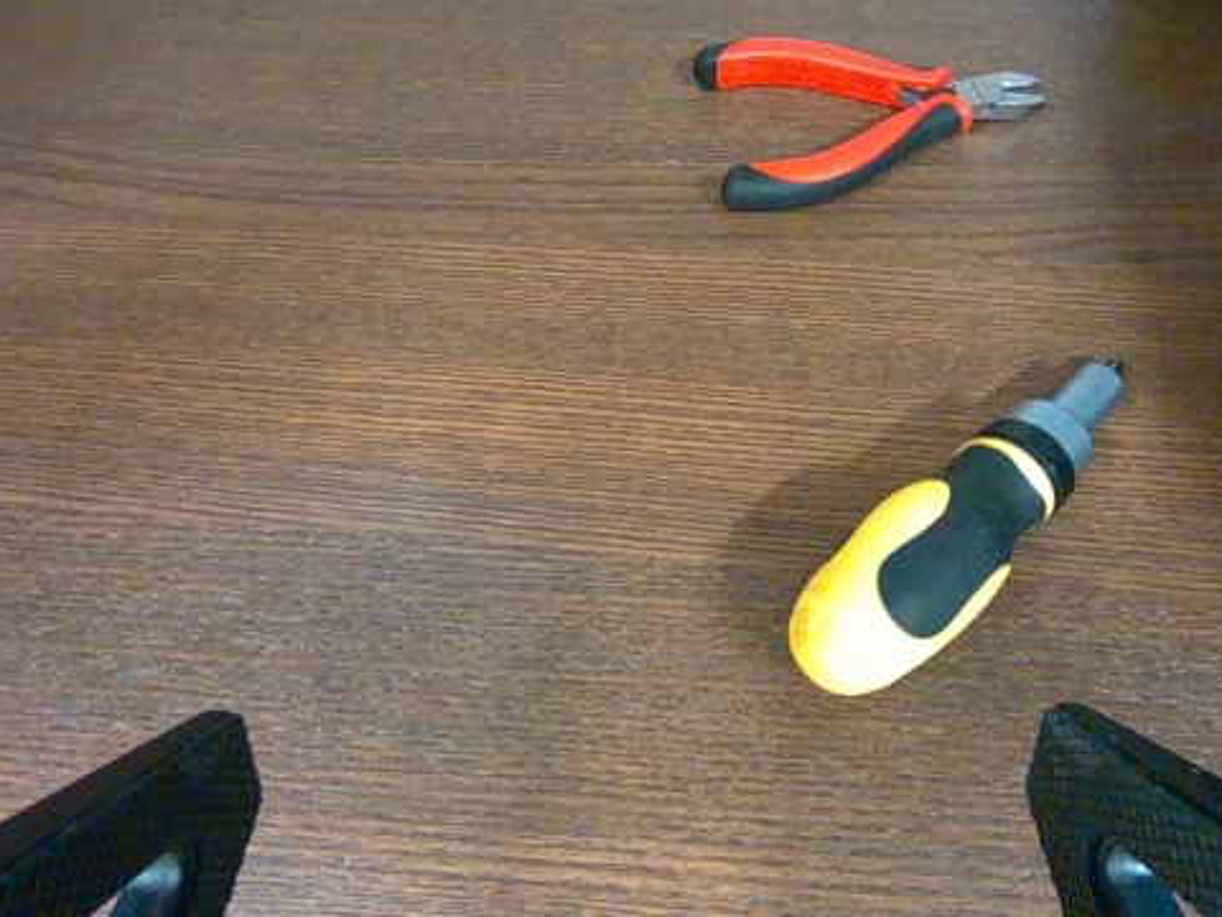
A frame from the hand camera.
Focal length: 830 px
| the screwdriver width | 0.024 m |
